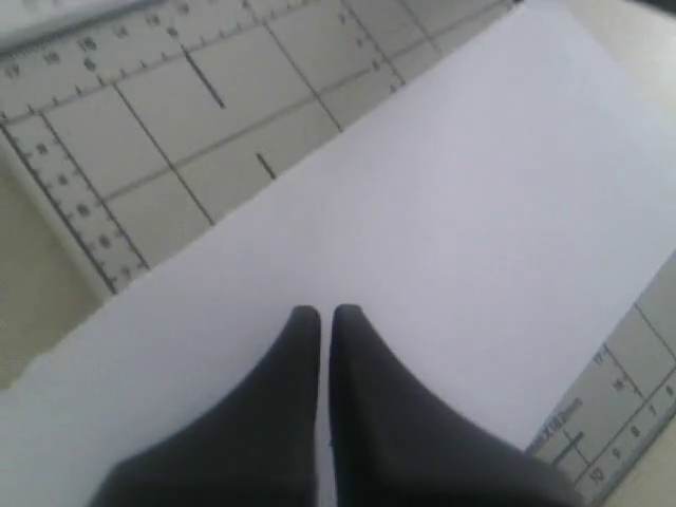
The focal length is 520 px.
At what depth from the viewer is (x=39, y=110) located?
0.147 metres

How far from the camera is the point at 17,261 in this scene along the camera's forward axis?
0.136 m

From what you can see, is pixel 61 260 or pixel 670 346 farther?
pixel 670 346

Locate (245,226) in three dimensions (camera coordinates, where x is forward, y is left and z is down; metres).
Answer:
(0.144, 0.025, -0.001)

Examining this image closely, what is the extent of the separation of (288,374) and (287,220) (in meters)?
0.068

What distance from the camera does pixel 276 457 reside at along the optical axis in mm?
59

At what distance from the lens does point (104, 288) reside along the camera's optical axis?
0.443ft

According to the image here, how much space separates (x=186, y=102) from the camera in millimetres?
152

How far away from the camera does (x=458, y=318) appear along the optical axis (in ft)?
0.496

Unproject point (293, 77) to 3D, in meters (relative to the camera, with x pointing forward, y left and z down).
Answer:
(0.163, 0.013, -0.048)

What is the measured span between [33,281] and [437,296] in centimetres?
10.9

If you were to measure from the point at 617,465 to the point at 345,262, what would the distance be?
0.101 m

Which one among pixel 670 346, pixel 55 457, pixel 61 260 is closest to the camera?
pixel 55 457

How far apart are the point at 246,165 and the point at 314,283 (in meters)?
0.040

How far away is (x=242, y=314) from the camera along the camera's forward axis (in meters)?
0.134

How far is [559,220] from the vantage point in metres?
0.169

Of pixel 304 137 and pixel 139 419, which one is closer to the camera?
pixel 139 419

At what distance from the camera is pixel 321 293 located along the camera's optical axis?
142mm

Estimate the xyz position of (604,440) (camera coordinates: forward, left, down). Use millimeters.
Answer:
(156, -80, 63)

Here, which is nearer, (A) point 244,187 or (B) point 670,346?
(A) point 244,187

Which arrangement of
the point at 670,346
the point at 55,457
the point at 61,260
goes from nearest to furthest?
the point at 55,457, the point at 61,260, the point at 670,346

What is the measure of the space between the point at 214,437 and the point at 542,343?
120mm

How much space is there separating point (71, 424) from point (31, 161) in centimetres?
7.0
